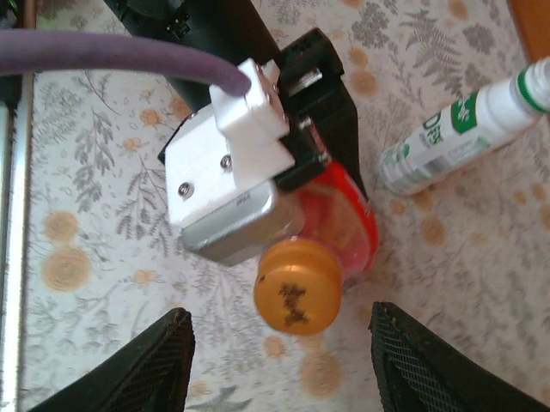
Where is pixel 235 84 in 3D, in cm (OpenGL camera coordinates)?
(-1.1, 3.3, -8.8)

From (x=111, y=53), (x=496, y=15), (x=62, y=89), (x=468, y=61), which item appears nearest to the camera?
(x=111, y=53)

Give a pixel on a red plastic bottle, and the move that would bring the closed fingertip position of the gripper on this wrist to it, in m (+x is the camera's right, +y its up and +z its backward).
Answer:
(348, 223), offset (0.029, 0.026, -0.048)

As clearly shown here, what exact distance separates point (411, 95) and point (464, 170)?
4.99 inches

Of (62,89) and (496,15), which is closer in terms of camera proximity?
(62,89)

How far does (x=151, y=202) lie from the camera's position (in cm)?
33.9

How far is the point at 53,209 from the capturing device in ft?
1.030

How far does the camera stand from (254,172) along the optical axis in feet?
0.349

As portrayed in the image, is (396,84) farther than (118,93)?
Yes

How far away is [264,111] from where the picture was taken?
88 mm

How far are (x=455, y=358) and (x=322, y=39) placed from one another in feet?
0.444

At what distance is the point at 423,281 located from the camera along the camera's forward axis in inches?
15.56

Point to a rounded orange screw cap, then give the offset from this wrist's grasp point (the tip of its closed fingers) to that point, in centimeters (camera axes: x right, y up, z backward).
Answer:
[296, 296], offset (0.5, 0.3, -1.4)

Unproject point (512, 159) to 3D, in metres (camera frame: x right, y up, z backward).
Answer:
(0.346, 0.073, -0.484)

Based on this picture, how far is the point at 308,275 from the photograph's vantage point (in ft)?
0.352

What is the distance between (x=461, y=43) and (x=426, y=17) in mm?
68

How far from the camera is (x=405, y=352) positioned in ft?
0.233

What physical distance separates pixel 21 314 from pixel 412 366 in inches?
13.22

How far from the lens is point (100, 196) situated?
32.8cm
